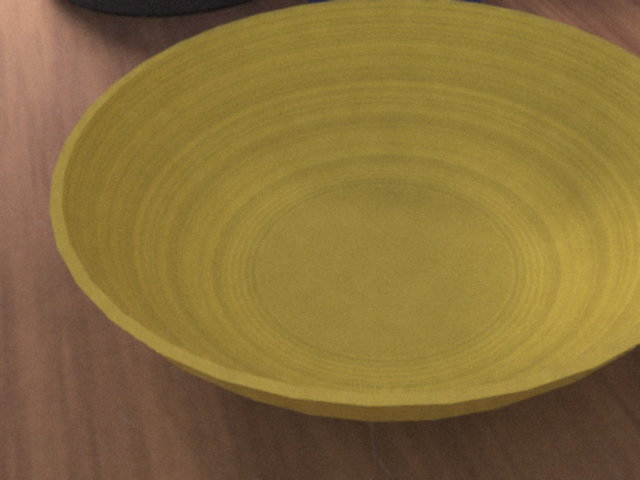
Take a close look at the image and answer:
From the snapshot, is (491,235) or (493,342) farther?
(491,235)

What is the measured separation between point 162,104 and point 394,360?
0.355 ft

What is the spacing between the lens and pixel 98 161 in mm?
244

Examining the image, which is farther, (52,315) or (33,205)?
(33,205)

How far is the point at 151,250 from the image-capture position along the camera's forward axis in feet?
0.80

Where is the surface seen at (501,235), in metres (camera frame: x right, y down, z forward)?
(0.055, -0.001, 0.263)

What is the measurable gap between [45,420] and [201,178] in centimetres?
8.8

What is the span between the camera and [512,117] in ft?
0.93

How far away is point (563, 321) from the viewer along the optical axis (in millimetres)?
227

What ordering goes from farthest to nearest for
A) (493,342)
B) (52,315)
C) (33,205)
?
(33,205)
(52,315)
(493,342)

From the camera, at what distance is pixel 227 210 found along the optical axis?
10.70 inches

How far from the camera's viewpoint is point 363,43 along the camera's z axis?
29.5 cm

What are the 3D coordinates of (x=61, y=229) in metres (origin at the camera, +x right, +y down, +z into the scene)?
(-0.062, -0.002, 0.209)

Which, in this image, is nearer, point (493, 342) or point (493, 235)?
point (493, 342)

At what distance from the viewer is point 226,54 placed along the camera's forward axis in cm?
28.4

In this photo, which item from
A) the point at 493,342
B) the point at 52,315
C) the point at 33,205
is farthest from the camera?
the point at 33,205

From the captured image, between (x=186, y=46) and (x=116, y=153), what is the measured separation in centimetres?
4.7

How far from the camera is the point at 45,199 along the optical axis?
0.967 feet

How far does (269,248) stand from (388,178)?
50mm

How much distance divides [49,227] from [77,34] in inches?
5.29

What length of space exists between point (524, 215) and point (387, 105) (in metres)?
0.06

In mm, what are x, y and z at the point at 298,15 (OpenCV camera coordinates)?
(-7, -75, 291)

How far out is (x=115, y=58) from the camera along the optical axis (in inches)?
14.43
